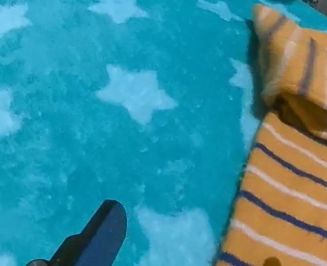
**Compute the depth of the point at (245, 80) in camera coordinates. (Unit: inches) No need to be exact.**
10 inches from the camera.

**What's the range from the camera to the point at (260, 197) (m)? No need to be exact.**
It's 0.17 meters away.

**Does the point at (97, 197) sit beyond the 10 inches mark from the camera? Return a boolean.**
false

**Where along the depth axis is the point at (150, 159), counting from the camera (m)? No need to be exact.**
Around 0.18 meters.

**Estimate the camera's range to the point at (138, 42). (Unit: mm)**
It's 249 millimeters away.

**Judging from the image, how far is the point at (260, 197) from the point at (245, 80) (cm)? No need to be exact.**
Looks like 11 centimeters.

